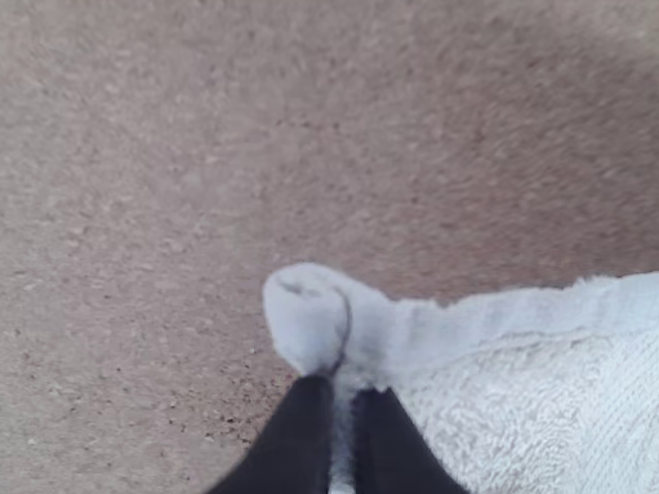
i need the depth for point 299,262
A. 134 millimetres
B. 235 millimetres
A

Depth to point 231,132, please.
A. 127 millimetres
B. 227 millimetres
A

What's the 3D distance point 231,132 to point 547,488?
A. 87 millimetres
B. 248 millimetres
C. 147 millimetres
A

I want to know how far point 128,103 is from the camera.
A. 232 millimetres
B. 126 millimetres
B

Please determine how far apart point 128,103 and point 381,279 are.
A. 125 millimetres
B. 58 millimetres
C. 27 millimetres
B

